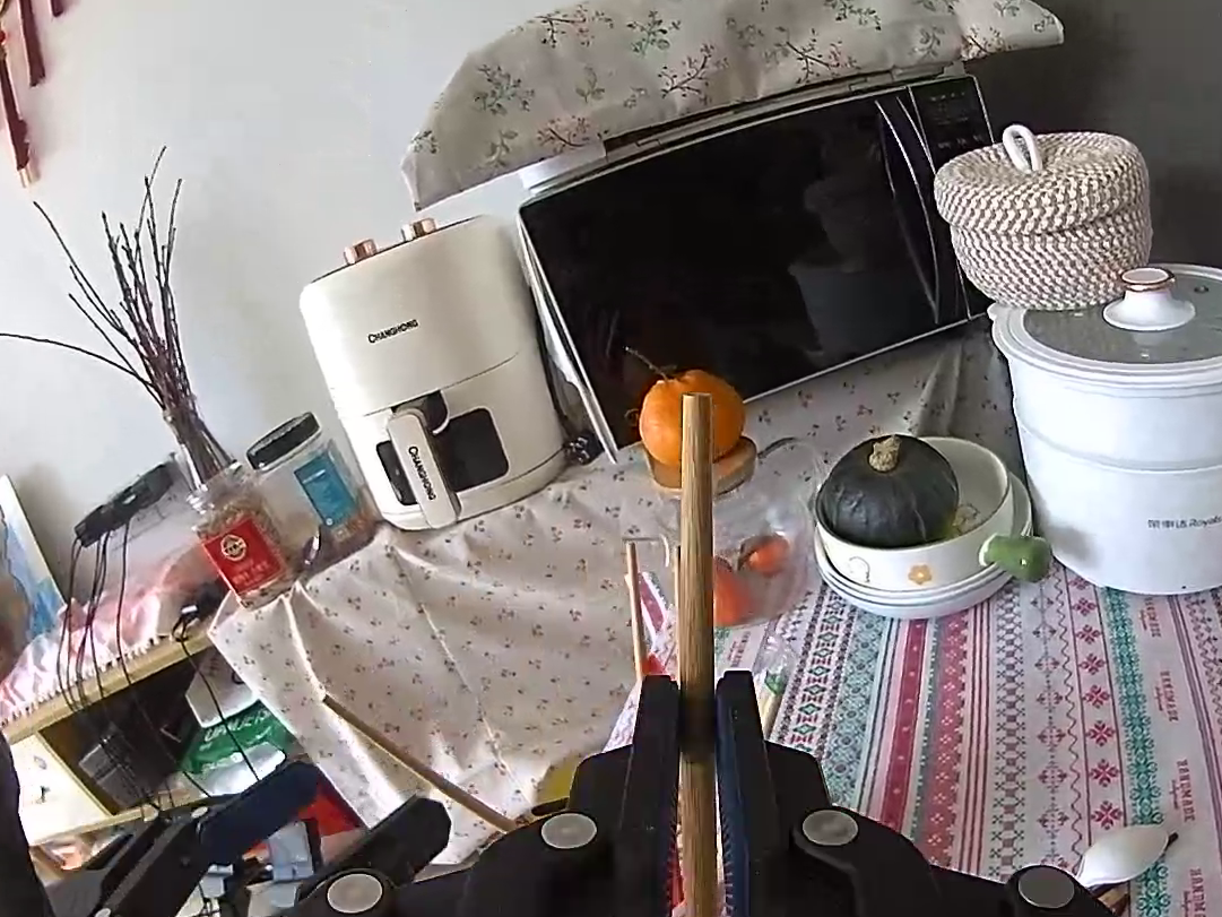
**Question:** If this photo were flipped left-to-right, would the dark squash @ (x=894, y=490) be to the right or left of the white spoon @ (x=1126, y=851)?
(A) left
(B) right
**Answer:** (B)

**Question:** To approach the white spoon @ (x=1126, y=851), should a gripper at the image's centre head right or left in the picture?
(A) right
(B) left
**Answer:** (A)

